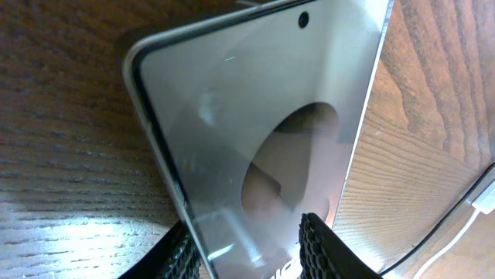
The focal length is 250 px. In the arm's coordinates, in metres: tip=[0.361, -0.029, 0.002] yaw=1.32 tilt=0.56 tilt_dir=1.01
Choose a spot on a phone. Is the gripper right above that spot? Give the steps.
Phone: pixel (248, 80)
Spot straight below the gripper: (244, 225)
Gap right in the picture ≈ 0.002 m
Gap up in the picture ≈ 0.058 m
Picture right, in the arm's axes = (cos(yaw), sin(yaw)) = (cos(1.32), sin(1.32)) = (0.248, 0.969)
Picture up, in the arm's axes = (-sin(yaw), cos(yaw)) = (-0.969, 0.248)
Move = gap right × picture right + gap up × picture up = 0.002 × (0.248, 0.969) + 0.058 × (-0.969, 0.248) = (-0.056, 0.016) m
Goal = tip + move = (0.361, -0.029) + (-0.056, 0.016) = (0.305, -0.013) m
Length of the move = √((-0.056)² + 0.016²) = 0.058 m
Lined up (within 0.02 m)? 0.058 ≥ 0.02, so no
